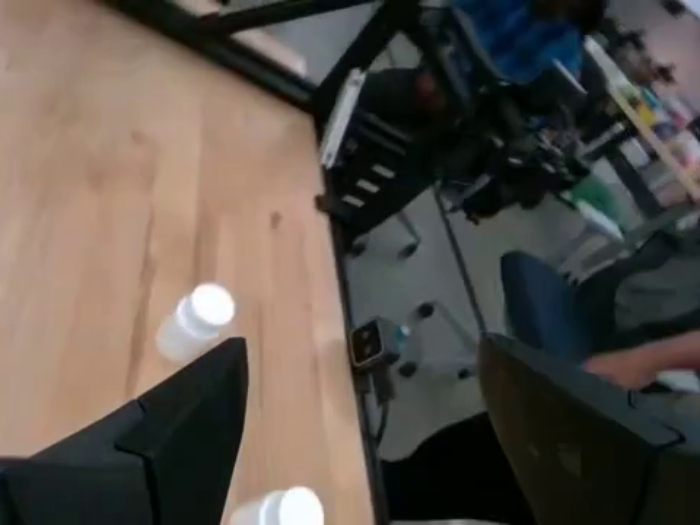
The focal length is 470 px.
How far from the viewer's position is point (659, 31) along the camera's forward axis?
4387 millimetres

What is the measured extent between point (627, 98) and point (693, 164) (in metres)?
0.649

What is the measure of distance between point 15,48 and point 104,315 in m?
0.310

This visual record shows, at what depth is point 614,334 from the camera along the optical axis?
1.692 m

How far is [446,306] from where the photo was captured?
245.4 cm

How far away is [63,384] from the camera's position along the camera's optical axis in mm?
321

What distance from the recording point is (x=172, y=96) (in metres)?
0.580

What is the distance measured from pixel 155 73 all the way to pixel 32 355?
1.327 ft

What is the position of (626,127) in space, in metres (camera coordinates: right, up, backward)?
(2.040, 1.001, -3.646)

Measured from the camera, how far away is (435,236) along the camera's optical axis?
2.840 metres

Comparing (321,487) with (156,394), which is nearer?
(156,394)

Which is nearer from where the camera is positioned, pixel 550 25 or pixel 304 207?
pixel 304 207

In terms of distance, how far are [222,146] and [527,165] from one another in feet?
1.497

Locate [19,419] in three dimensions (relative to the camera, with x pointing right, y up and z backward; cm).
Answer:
(-21.8, -10.3, -29.2)

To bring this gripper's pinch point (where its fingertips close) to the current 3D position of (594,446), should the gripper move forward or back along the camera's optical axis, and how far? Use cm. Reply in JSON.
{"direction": "back", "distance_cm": 3.9}

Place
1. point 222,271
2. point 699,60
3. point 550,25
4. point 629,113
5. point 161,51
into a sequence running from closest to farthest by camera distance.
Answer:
point 222,271 < point 161,51 < point 550,25 < point 629,113 < point 699,60

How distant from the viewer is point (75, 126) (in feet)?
1.485

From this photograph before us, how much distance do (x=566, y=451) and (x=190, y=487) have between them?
0.193 feet

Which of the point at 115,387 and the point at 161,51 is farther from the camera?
the point at 161,51

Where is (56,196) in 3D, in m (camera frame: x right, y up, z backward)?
(-0.260, 0.059, -0.397)

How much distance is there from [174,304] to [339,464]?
0.702 feet

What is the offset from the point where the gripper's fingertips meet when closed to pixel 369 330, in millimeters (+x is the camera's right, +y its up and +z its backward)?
(18, -53, -405)

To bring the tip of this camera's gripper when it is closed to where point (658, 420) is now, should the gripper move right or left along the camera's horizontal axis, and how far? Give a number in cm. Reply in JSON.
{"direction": "right", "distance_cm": 4.0}

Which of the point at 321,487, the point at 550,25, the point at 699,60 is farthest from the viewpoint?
the point at 699,60

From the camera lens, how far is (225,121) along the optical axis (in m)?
0.622

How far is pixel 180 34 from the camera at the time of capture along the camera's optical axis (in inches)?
25.49

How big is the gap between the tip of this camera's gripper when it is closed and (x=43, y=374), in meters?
0.306
